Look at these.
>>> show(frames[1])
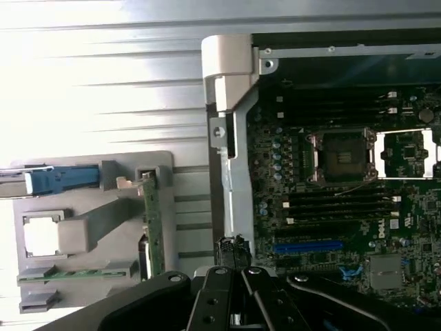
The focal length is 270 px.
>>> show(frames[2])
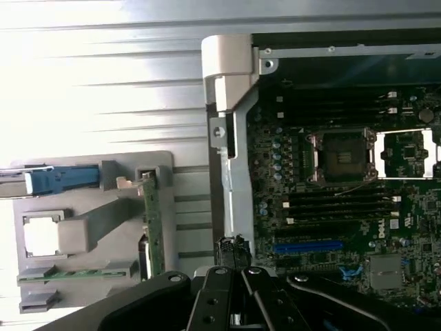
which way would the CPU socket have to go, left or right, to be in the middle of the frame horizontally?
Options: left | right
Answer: left
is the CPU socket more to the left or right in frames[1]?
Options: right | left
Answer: right
